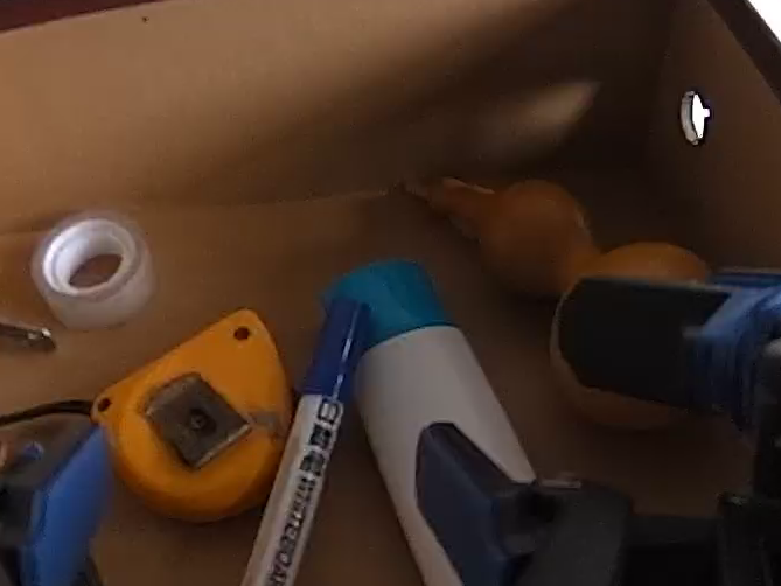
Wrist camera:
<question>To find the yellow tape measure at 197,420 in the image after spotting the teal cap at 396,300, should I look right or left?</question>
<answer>left</answer>
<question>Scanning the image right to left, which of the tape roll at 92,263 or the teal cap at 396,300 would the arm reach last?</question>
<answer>the tape roll</answer>
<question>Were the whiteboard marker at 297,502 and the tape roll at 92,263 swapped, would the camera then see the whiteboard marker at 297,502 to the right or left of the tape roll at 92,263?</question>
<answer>left</answer>
